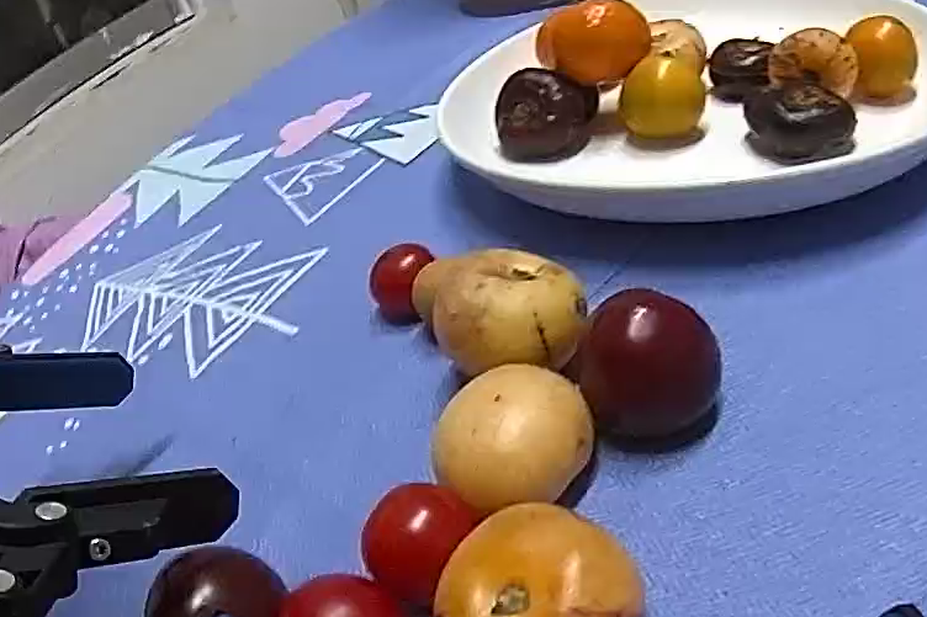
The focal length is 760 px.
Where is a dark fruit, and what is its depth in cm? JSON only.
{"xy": [652, 363], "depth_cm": 19.4}
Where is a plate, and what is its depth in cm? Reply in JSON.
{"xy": [748, 180], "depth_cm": 23.2}
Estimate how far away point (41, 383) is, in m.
0.209
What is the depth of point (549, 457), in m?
0.190
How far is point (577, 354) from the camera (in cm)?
20.9
